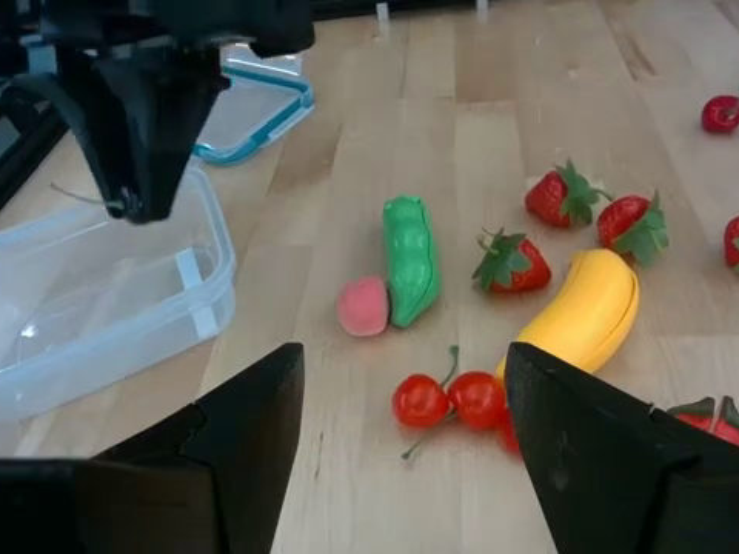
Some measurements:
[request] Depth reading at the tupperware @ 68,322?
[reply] 316 mm
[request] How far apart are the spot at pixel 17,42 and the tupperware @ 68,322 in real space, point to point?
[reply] 165 mm
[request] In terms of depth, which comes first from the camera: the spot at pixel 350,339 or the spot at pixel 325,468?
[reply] the spot at pixel 325,468
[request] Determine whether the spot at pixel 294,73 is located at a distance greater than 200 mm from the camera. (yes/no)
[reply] yes
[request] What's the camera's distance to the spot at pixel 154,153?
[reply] 239 mm
